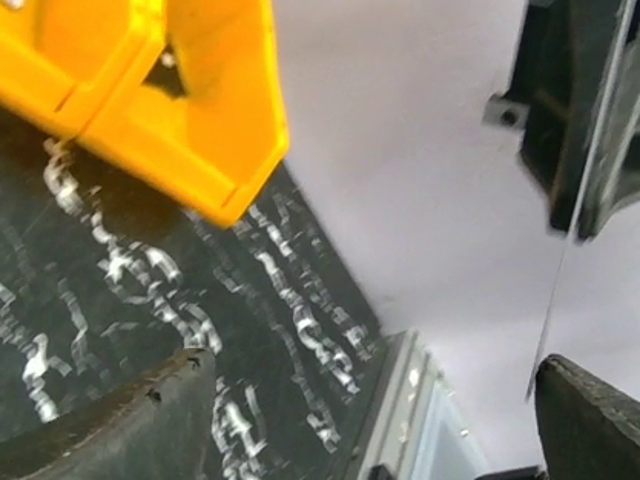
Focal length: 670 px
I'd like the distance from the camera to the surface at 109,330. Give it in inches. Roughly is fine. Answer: 14 inches from the camera.
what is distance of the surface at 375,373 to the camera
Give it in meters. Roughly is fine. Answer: The surface at 375,373 sits about 0.61 meters away.
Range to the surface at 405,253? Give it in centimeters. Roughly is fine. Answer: 65 centimeters, roughly.
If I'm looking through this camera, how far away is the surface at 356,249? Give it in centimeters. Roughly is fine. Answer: Around 65 centimeters.
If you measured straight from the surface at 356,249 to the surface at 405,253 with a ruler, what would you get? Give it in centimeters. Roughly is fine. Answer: 5 centimeters or so.
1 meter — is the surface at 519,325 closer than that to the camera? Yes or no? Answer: yes
